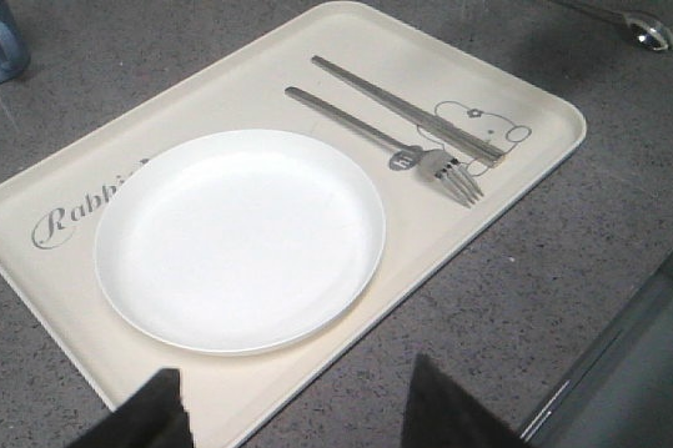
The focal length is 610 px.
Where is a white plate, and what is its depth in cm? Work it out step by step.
Location: (242, 240)
Edges: (96, 241), (383, 241)
Apparent size = 383 - 96 = 287 px
Real size ≈ 18.2 cm
Depth = focal length × real size / apparent size = 610 × 18.2 / 287 = 38.7 cm
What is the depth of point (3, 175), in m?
0.461
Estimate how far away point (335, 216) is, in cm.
40.8
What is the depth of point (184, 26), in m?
0.571
